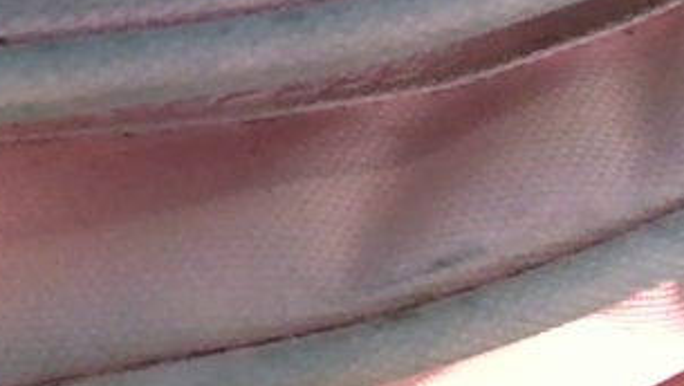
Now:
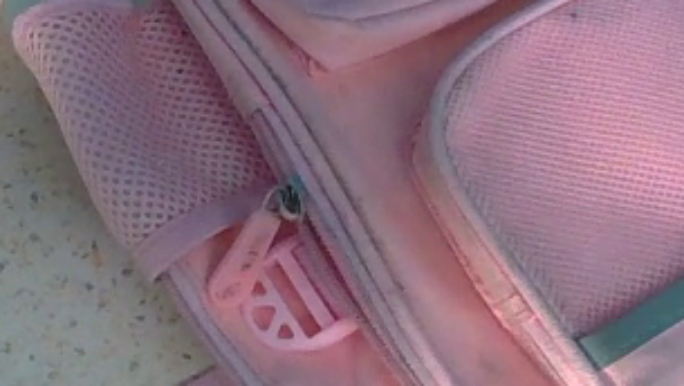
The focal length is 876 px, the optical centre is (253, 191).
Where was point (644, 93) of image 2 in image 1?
out of view
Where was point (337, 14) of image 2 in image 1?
out of view
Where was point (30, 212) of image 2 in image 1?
out of view
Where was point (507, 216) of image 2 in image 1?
out of view
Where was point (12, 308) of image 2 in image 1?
out of view
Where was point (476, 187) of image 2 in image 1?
out of view
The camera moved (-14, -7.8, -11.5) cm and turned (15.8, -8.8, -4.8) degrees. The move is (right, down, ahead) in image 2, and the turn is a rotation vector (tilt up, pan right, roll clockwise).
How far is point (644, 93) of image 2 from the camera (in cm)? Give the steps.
Match in image 1: out of view, so can't triangulate
Depth by eye ≈ 25.6 cm
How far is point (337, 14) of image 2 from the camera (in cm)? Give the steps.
Match in image 1: out of view, so can't triangulate
Depth by eye ≈ 25.6 cm
